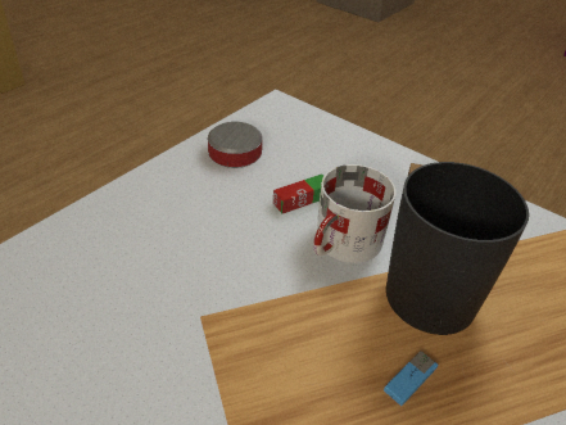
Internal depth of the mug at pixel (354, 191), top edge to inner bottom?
roughly 8.5 centimeters
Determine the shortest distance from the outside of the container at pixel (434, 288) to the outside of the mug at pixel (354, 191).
roughly 2.4 centimeters
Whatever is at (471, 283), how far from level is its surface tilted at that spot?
roughly 87°
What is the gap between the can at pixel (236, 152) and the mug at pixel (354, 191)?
roughly 15.6 centimeters
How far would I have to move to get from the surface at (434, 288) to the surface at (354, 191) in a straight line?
roughly 19.9 centimeters
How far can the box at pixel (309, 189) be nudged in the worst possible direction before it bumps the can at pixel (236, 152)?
roughly 8.9 centimeters
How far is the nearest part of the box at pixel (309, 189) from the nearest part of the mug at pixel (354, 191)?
roughly 3.5 centimeters
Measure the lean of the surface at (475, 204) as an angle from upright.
roughly 3°
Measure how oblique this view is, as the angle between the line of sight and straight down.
roughly 48°
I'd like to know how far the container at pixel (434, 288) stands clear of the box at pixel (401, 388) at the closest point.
roughly 3.1 centimeters
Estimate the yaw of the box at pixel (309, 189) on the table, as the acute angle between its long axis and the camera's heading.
roughly 57°
